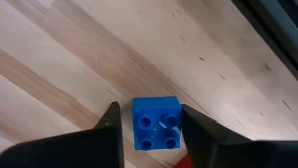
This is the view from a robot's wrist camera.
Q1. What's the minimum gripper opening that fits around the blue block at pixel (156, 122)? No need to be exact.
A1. 3 cm

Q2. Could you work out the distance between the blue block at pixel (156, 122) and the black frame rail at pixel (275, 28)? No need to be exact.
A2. 9 cm

